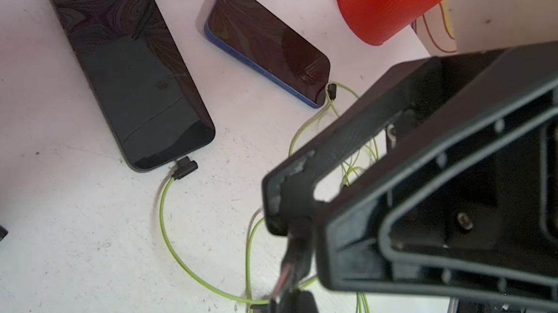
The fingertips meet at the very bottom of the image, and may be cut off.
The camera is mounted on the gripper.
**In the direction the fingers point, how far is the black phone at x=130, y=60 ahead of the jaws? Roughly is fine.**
0.18 m

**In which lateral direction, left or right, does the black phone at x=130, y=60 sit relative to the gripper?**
left

